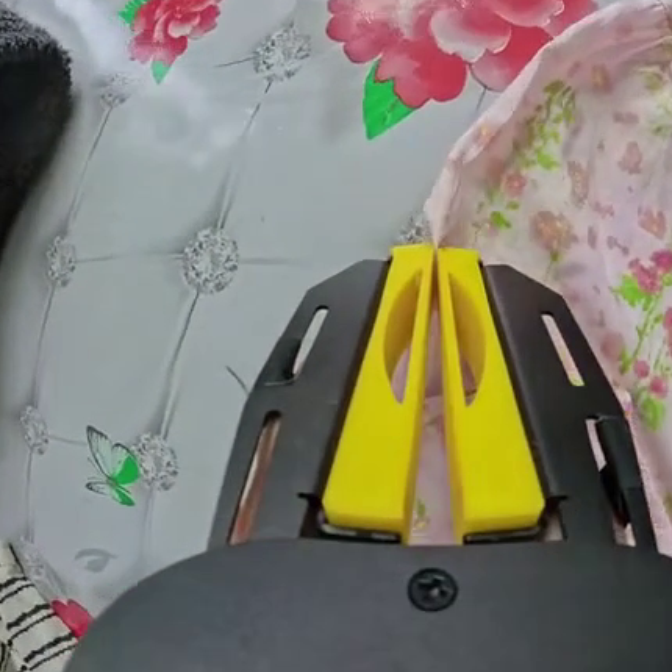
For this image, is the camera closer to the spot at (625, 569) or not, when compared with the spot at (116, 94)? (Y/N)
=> Y
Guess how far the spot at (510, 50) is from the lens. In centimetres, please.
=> roughly 17.1 cm
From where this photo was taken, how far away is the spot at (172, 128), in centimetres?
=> roughly 23.6 cm
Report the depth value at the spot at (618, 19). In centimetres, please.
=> roughly 12.4 cm
